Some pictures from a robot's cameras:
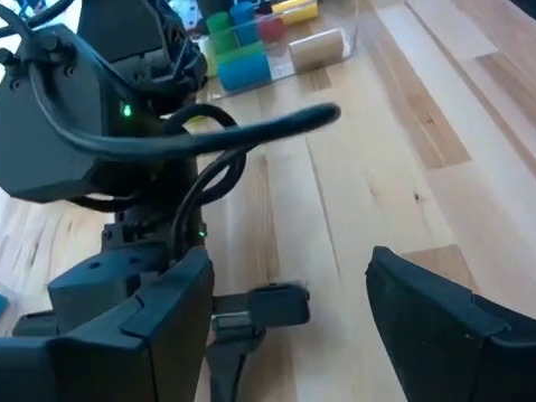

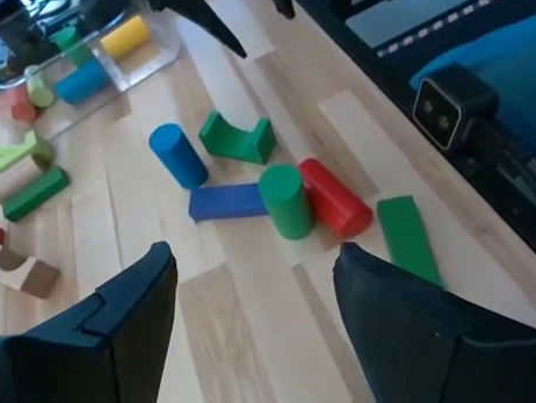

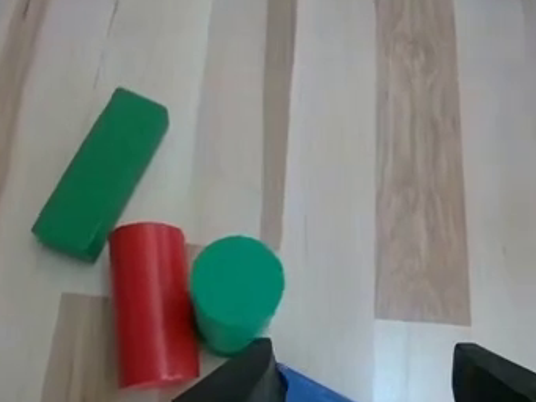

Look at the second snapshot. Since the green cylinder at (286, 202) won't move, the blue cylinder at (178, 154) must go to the right in the image to meet it.
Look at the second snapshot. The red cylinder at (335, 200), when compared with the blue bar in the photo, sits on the right.
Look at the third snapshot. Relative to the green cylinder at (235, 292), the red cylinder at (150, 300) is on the left in the image.
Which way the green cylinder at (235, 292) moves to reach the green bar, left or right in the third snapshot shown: left.
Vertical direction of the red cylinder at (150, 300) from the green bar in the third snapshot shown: down
